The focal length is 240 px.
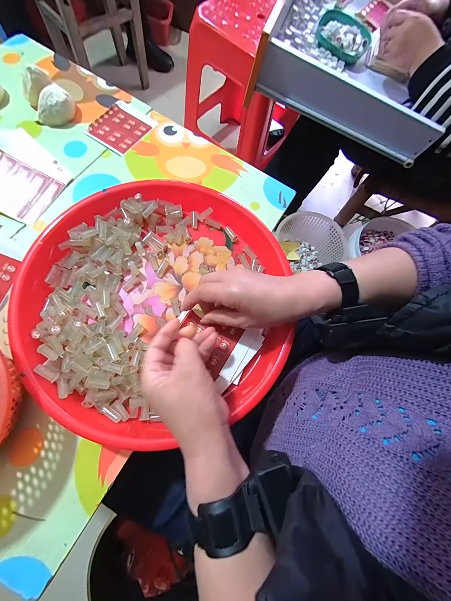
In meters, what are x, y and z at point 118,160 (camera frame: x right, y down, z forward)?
(-0.175, -0.228, 0.390)

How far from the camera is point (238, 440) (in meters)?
0.40

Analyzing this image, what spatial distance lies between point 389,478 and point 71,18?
1.45 metres

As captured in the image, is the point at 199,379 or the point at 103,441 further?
the point at 103,441

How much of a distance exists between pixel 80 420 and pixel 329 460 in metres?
0.24

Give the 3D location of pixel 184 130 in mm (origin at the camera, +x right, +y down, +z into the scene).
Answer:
(-72, -300, 423)

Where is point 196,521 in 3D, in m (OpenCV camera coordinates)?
(-0.023, 0.175, 0.189)

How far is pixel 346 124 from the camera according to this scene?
1.703 feet

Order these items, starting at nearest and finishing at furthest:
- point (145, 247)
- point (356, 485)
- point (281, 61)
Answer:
point (356, 485), point (145, 247), point (281, 61)

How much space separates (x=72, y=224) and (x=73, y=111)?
23.6cm

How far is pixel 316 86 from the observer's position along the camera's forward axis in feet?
1.57

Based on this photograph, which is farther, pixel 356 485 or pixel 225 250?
pixel 225 250

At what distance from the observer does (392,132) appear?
0.50 meters

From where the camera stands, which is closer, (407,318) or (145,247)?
(407,318)

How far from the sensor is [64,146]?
15.23 inches

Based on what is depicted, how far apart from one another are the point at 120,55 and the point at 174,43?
0.35 m

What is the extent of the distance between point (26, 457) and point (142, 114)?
53.6 cm

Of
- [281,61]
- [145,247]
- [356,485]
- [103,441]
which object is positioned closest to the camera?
[356,485]

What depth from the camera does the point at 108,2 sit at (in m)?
1.05

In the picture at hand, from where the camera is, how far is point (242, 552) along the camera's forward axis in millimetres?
183

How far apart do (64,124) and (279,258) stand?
0.42 m

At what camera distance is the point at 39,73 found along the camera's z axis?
0.36 meters

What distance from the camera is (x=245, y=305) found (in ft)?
0.82
